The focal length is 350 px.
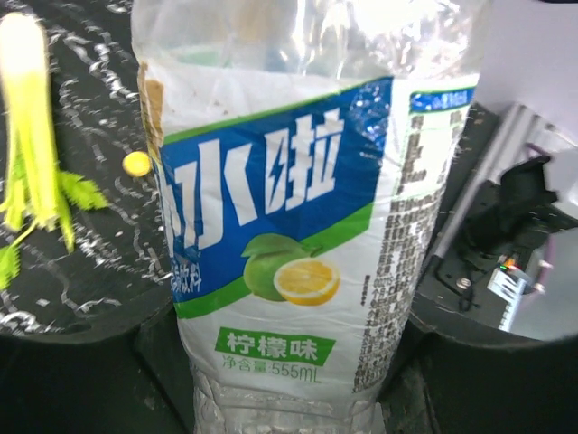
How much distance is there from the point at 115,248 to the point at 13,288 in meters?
0.105

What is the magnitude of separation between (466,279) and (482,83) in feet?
1.351

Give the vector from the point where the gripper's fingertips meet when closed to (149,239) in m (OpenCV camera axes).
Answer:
(-0.165, 0.003, 0.267)

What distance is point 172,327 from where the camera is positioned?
9.6 cm

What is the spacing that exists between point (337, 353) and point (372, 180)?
0.131 feet

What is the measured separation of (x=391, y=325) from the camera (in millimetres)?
77

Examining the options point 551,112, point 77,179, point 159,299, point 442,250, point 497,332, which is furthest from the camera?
point 551,112

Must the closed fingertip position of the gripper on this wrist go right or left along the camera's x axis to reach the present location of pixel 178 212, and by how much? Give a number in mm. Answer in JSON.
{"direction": "left", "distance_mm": 20}

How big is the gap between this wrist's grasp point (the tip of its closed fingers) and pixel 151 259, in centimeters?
30.5

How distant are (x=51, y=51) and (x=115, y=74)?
9.3 centimetres

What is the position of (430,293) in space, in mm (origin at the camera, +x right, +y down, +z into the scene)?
(184, 96, 462)

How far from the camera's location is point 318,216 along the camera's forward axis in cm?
6.3

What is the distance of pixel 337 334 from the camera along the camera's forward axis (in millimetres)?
74

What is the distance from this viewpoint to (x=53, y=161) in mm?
401

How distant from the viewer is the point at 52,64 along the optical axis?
0.484 metres

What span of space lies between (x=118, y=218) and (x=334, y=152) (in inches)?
16.46

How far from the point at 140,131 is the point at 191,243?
0.457m

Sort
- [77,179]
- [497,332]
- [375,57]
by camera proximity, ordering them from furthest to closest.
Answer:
[77,179], [497,332], [375,57]

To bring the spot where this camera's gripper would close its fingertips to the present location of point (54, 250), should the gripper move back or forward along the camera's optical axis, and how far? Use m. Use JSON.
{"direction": "forward", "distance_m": 0.240}

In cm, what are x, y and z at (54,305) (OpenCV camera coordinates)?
(-25.0, 9.0, 36.9)

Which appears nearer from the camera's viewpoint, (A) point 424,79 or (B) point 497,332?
(A) point 424,79

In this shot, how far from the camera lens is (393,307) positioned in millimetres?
74

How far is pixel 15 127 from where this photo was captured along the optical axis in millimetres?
409

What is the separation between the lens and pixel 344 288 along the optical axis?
0.069 metres

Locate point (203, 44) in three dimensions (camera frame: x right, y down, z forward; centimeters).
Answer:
(-1.5, -2.9, 5.9)

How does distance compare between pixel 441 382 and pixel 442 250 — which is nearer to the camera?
pixel 441 382
